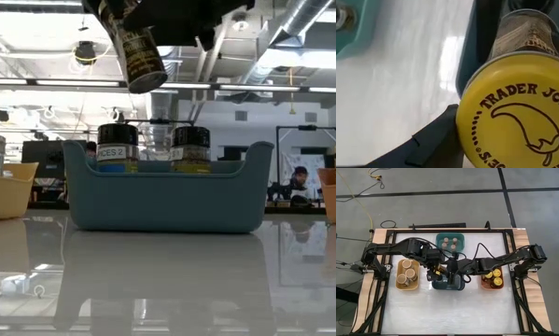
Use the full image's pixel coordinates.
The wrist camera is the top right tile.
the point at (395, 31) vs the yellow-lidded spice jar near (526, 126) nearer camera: the yellow-lidded spice jar near (526, 126)
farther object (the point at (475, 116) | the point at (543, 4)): the point at (543, 4)
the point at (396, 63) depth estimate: 36 cm
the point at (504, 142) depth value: 8 cm
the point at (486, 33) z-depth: 11 cm
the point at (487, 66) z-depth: 8 cm
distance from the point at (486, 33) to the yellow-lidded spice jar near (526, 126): 5 cm
